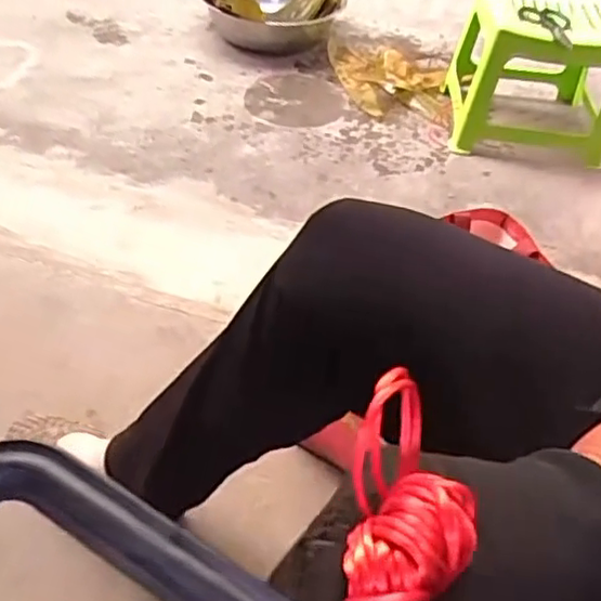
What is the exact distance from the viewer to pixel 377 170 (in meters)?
1.359

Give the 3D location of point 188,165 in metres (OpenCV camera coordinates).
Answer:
(-0.218, -0.265, 1.323)

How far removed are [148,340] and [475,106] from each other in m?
0.788

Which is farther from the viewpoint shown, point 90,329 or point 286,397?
point 90,329

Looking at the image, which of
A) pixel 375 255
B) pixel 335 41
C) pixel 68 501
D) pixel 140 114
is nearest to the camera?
pixel 68 501

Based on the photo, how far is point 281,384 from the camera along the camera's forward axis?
1.841ft

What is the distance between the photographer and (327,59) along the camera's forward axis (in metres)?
1.624

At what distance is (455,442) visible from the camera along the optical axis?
0.546m

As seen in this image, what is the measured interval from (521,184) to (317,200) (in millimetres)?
431

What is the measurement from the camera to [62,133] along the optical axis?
4.349ft

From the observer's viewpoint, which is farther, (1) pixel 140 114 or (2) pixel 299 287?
(1) pixel 140 114

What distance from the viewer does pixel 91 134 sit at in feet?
4.387

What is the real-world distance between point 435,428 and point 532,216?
862 millimetres

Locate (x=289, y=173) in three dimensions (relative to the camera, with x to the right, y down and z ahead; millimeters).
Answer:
(-20, -243, 1298)

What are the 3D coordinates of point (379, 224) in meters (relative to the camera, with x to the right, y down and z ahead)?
(0.057, -0.055, 0.490)

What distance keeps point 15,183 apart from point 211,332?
0.540 m

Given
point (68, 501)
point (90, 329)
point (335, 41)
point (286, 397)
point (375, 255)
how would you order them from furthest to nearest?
point (335, 41), point (90, 329), point (286, 397), point (375, 255), point (68, 501)

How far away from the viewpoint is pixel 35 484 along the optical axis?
0.632 feet

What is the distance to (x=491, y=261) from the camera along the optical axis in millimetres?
483

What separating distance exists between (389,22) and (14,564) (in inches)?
57.80

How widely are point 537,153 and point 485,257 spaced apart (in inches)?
39.81

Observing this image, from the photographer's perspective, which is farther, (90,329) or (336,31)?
(336,31)

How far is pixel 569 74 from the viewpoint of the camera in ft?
4.692
